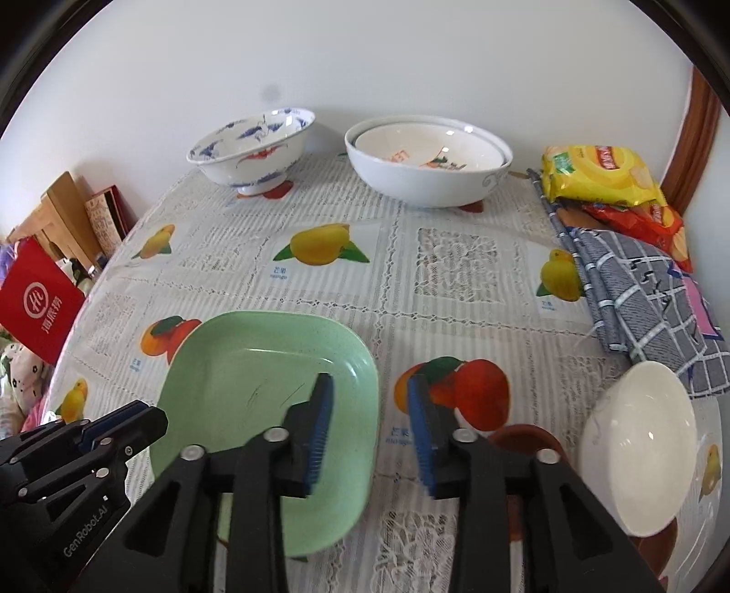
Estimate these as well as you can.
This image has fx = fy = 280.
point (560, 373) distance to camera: 0.18 m
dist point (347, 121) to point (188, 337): 0.39 m
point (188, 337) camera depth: 0.17 m
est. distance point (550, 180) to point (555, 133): 0.14 m
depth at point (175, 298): 0.24 m
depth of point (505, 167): 0.24 m
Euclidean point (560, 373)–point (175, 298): 0.36 m
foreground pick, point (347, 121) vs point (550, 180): point (550, 180)
